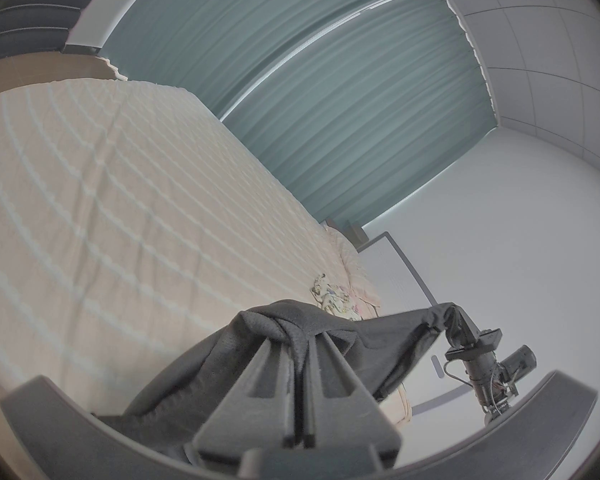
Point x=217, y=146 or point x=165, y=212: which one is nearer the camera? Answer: point x=165, y=212
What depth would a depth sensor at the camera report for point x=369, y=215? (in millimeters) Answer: approximately 2045 millimetres
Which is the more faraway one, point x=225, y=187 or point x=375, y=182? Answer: point x=375, y=182
